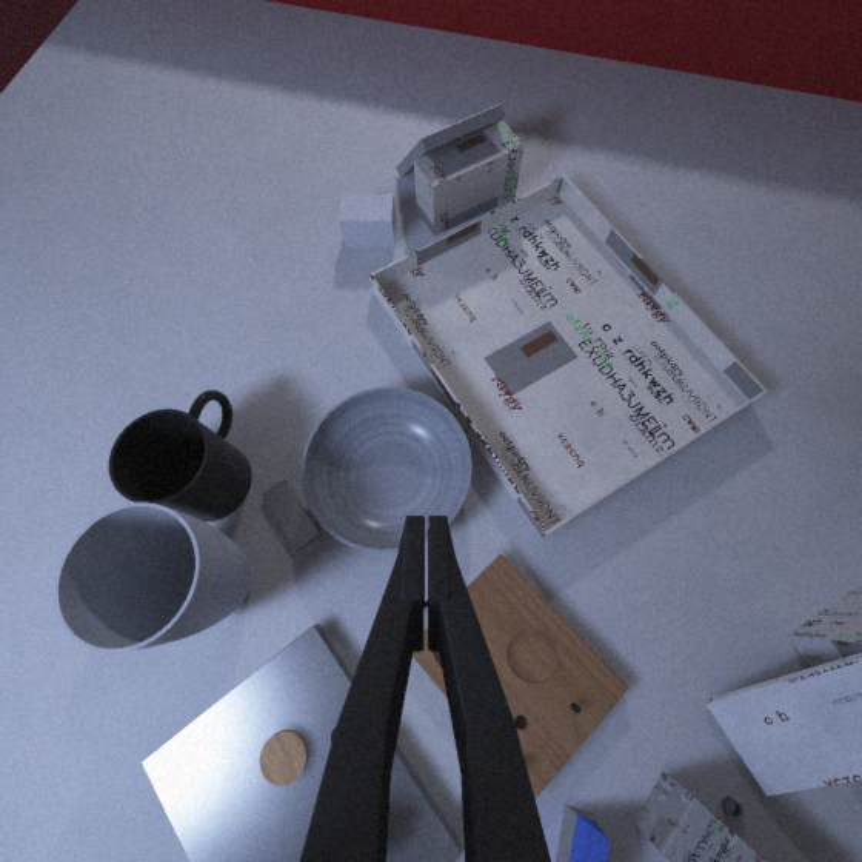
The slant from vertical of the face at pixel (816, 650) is 0 degrees.
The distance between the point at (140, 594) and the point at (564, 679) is 365 mm.
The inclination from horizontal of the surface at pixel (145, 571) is 81 degrees.
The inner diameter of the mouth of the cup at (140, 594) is 93 mm.
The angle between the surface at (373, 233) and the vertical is 0 degrees.
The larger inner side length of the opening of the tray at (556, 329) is 329 mm.
